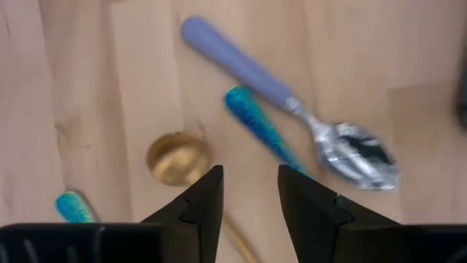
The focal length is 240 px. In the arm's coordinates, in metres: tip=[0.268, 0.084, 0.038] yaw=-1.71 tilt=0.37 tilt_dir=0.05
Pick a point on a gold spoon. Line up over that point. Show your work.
Gold spoon: at (177, 158)
Where the gripper would land: (253, 160)
Gap right in the picture ≈ -0.049 m
Gap up in the picture ≈ 0.002 m
Picture right, in the arm's axes = (cos(yaw), sin(yaw)) = (cos(-1.71), sin(-1.71)) = (-0.139, -0.990)
Picture up, in the arm's axes = (-sin(yaw), cos(yaw)) = (0.990, -0.139)
Move = gap right × picture right + gap up × picture up = -0.049 × (-0.139, -0.990) + 0.002 × (0.990, -0.139) = (0.009, 0.048) m
Target = tip + move = (0.268, 0.084) + (0.009, 0.048) = (0.277, 0.132) m
Distance to move = √(0.009² + 0.048²) = 0.049 m
Lined up before moving (within 0.02 m)? 0.049 ≥ 0.02, so no
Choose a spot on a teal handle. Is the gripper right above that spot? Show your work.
Teal handle: at (260, 126)
Where the gripper would land: (253, 160)
Gap right in the picture ≈ 0.004 m
Gap up in the picture ≈ 0.023 m
Picture right, in the arm's axes = (cos(yaw), sin(yaw)) = (cos(-1.71), sin(-1.71)) = (-0.139, -0.990)
Picture up, in the arm's axes = (-sin(yaw), cos(yaw)) = (0.990, -0.139)
Move = gap right × picture right + gap up × picture up = 0.004 × (-0.139, -0.990) + 0.023 × (0.990, -0.139) = (0.022, -0.007) m
Target = tip + move = (0.268, 0.084) + (0.022, -0.007) = (0.290, 0.077) m
Distance to move = √(0.022² + (-0.007)²) = 0.023 m
Lined up (within 0.02 m)? 0.023 ≥ 0.02, so no
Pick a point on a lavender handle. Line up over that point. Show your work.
Lavender handle: at (270, 83)
Where the gripper would land: (253, 160)
Gap right in the picture ≈ 0.010 m
Gap up in the picture ≈ 0.051 m
Picture right, in the arm's axes = (cos(yaw), sin(yaw)) = (cos(-1.71), sin(-1.71)) = (-0.139, -0.990)
Picture up, in the arm's axes = (-sin(yaw), cos(yaw)) = (0.990, -0.139)
Move = gap right × picture right + gap up × picture up = 0.010 × (-0.139, -0.990) + 0.051 × (0.990, -0.139) = (0.049, -0.017) m
Target = tip + move = (0.268, 0.084) + (0.049, -0.017) = (0.317, 0.067) m
Distance to move = √(0.049² + (-0.017)²) = 0.052 m
Lined up before moving (within 0.02 m)? 0.052 ≥ 0.02, so no
